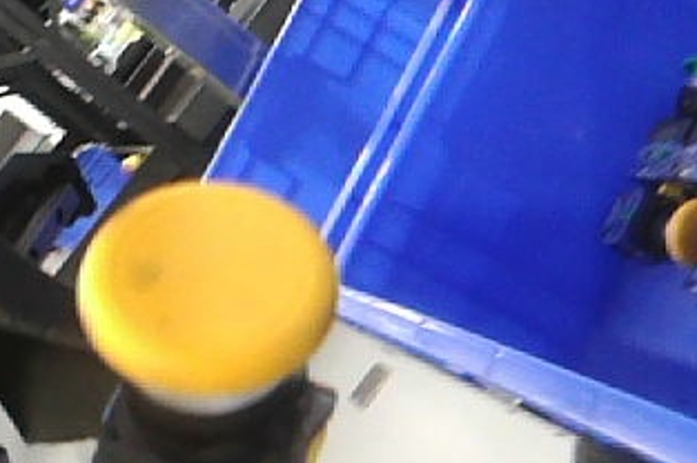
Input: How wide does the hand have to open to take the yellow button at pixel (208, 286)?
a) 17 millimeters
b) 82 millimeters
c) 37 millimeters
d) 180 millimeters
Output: c
